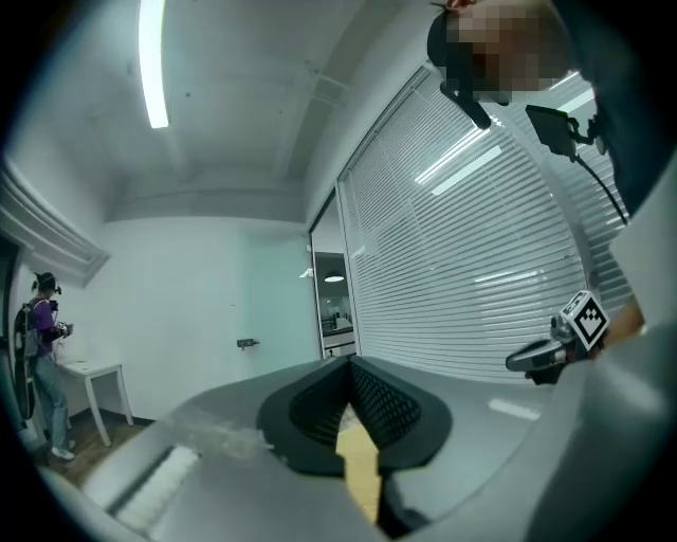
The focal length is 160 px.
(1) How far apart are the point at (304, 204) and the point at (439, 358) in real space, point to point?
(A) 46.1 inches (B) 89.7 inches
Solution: B
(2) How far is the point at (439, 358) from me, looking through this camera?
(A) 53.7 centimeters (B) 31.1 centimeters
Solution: A
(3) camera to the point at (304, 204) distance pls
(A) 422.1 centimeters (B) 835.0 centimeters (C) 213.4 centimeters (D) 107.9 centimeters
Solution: C
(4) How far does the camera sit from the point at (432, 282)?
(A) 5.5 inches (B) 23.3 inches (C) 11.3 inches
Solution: B
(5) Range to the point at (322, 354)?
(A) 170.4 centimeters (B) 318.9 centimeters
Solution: A
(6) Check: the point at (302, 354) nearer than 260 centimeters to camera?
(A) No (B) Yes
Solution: B
